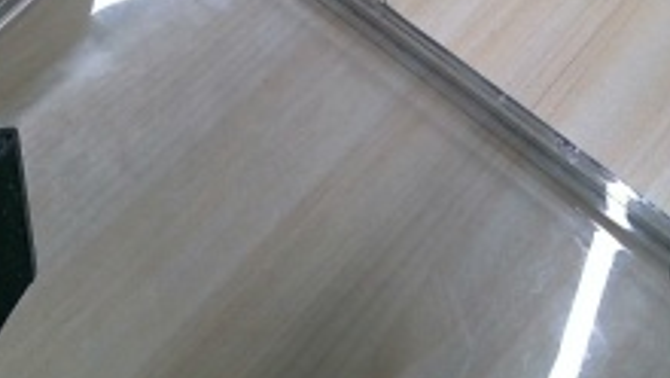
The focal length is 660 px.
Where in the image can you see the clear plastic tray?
(455,74)

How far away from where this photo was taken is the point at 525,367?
15.5cm

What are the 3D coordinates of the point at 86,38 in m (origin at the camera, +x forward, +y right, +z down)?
(0.159, -0.061, -0.037)

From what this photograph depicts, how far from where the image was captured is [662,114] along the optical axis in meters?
0.18

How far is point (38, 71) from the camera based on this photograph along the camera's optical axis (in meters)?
0.15

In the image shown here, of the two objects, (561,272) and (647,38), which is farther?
(647,38)

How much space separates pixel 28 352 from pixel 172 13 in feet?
0.28

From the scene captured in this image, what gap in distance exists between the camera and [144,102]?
0.516ft

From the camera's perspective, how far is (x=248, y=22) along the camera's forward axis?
16.7 centimetres

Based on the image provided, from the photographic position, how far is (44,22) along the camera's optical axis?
158 mm

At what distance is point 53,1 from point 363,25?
7.9cm

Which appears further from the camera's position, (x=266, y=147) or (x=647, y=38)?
(x=647, y=38)

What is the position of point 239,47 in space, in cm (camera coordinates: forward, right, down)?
(16.5, -2.4, -3.6)

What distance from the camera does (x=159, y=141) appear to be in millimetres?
156

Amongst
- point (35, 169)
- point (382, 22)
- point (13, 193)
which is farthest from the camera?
point (382, 22)

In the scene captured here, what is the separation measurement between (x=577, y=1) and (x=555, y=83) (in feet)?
0.09

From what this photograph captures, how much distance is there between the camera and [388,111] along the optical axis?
0.17 metres

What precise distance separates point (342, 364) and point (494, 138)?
0.07 m
